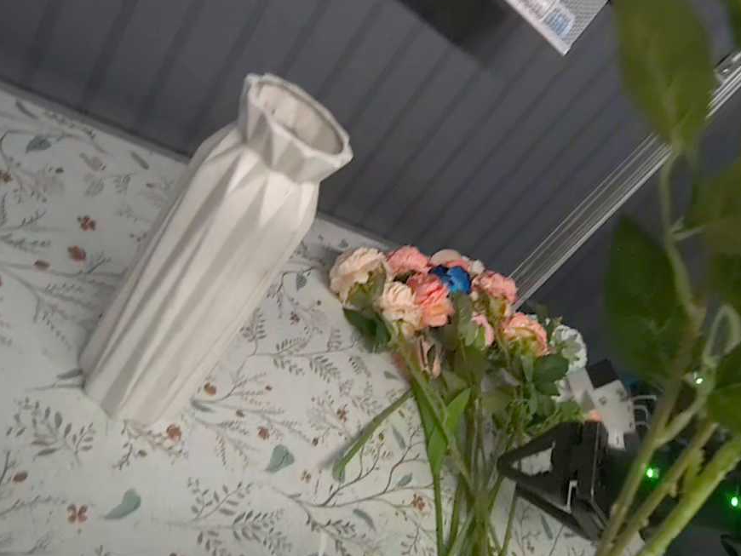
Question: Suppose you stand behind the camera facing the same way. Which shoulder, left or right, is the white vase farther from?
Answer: right

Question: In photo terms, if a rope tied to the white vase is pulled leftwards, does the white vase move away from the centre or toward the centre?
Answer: away from the centre

